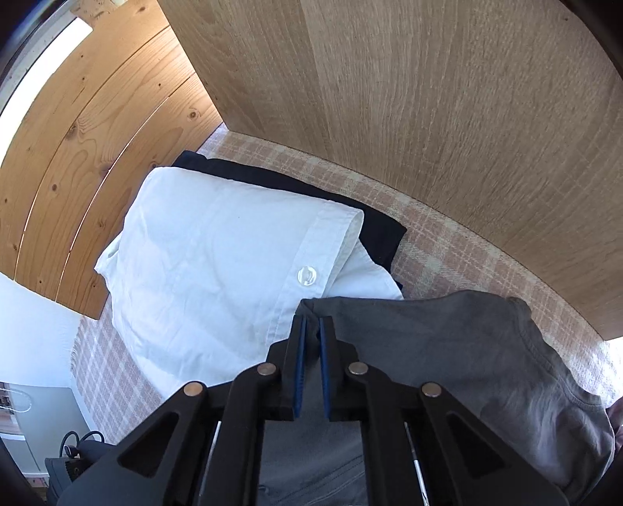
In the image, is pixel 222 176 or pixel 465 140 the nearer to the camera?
pixel 465 140

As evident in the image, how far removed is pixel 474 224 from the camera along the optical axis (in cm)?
15.7

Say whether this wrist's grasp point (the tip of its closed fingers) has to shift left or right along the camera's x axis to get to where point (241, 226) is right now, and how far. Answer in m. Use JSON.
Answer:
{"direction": "left", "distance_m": 0.049}

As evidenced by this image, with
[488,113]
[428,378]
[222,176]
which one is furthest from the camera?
[222,176]

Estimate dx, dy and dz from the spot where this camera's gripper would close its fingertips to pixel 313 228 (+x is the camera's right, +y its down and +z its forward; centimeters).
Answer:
(0.0, -5.4, 1.2)

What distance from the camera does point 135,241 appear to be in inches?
7.21

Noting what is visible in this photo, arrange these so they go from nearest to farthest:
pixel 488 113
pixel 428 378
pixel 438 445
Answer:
pixel 438 445 < pixel 488 113 < pixel 428 378

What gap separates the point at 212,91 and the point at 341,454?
0.360 metres

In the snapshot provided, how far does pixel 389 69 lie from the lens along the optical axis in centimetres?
9.7

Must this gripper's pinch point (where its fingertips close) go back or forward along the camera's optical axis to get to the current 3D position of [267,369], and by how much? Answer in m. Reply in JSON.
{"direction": "back", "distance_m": 0.054}

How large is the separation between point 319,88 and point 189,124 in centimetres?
21.4

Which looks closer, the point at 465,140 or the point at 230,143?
the point at 465,140

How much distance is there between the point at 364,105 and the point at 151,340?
235mm

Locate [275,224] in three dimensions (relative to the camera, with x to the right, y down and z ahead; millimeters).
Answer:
(-23, -21, 150)

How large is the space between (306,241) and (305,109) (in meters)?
0.114

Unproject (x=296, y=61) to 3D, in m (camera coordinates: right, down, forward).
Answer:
(-0.011, -0.136, 0.123)

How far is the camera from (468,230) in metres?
0.166

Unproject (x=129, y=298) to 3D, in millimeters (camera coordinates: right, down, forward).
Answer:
(-166, 37, 168)

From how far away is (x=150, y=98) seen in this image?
7.82 inches

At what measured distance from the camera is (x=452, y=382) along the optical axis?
0.129 meters

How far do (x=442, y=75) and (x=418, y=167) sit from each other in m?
0.077

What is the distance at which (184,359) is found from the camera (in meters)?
0.148

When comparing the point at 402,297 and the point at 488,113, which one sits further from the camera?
the point at 402,297

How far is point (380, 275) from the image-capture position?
0.136 meters

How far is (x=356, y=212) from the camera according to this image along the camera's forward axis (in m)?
0.141

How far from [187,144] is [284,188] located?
19.0cm

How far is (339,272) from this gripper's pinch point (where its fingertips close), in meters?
0.035
